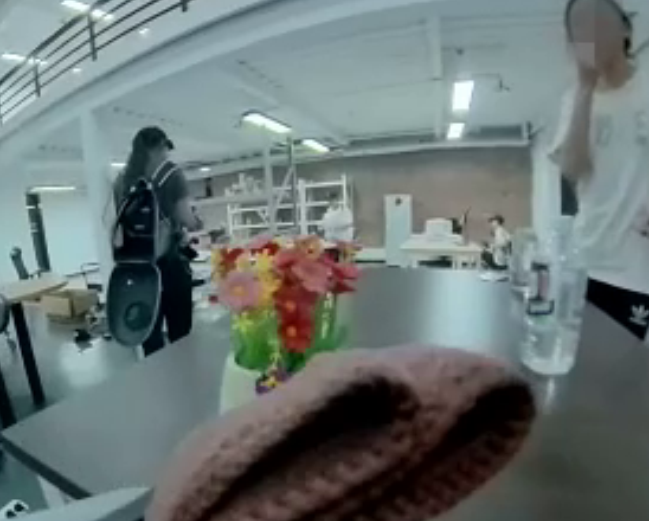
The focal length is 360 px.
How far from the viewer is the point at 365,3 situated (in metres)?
2.366

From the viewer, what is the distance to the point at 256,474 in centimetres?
6.5

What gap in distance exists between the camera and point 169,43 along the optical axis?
9.104ft

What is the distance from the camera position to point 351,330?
2.069 feet

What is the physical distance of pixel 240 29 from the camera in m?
2.621

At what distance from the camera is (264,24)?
2.573 meters

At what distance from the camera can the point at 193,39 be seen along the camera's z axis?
2729mm

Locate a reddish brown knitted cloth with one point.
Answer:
(325, 462)
